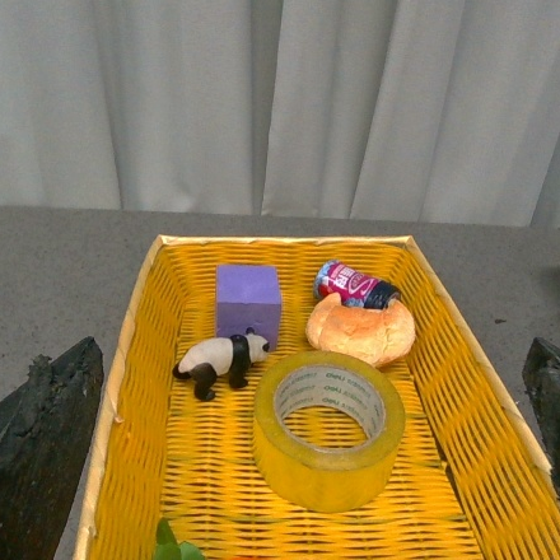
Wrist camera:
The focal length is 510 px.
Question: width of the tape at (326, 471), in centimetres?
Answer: 10.1 cm

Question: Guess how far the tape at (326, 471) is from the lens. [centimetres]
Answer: 33.3 cm

